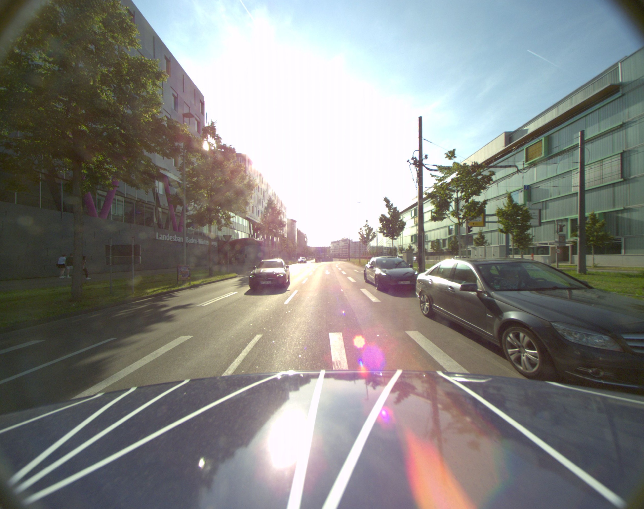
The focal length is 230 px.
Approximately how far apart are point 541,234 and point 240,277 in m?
50.0

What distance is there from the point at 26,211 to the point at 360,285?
22.3m

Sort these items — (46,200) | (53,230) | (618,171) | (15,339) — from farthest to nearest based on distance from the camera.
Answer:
(618,171), (46,200), (53,230), (15,339)

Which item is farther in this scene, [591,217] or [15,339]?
[591,217]

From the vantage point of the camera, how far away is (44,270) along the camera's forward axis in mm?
15929

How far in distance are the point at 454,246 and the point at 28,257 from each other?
66975 millimetres

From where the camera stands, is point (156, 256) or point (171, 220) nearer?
point (156, 256)

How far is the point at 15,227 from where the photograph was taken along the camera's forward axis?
14510 mm

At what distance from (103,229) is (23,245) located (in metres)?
5.58

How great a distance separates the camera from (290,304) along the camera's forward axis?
26.1 feet

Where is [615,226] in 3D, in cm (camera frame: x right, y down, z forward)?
(3820, -403, 2959)

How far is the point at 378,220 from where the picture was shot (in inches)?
805

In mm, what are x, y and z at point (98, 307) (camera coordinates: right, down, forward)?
(-7874, 1765, 7911)

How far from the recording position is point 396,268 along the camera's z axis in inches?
445

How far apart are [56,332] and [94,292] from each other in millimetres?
7308

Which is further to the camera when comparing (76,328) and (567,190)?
(567,190)

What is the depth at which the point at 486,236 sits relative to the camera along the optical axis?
155ft

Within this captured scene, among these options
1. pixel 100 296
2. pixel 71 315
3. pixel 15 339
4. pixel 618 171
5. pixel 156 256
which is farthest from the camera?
pixel 618 171

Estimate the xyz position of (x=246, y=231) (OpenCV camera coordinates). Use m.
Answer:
(-20.04, -6.63, 58.86)

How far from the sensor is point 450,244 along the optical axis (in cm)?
5756

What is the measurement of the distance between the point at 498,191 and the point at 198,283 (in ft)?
198

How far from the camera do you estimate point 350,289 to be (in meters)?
11.1

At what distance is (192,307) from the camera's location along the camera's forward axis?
26.3 feet
